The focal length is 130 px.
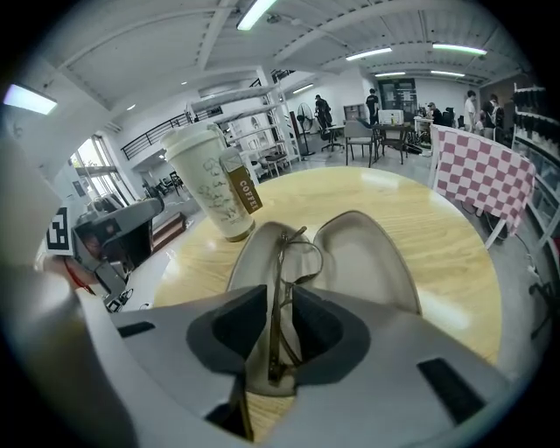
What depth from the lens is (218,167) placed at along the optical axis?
0.519 feet

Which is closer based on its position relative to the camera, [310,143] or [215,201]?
[215,201]

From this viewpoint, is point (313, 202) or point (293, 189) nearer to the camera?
point (313, 202)

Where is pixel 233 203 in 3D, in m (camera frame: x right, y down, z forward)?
(-0.069, -0.028, 0.192)

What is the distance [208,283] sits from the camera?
17.7cm

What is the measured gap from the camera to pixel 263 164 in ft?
8.355

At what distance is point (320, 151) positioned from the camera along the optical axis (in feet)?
11.083

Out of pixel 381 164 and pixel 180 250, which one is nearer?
pixel 180 250

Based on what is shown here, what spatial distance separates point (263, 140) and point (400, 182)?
5776mm

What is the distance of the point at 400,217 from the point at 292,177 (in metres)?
0.319

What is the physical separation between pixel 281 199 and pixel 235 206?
5.51 inches

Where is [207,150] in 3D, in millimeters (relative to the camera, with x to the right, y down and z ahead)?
(-89, -89, 141)

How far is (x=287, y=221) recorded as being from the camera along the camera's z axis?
0.787 feet

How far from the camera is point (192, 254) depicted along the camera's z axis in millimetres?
246

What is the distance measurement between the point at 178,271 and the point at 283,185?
0.337 m

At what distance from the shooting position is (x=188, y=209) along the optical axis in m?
2.555

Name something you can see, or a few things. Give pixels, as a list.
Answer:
- folded glasses (280, 262)

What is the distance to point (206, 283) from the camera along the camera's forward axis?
0.179 metres
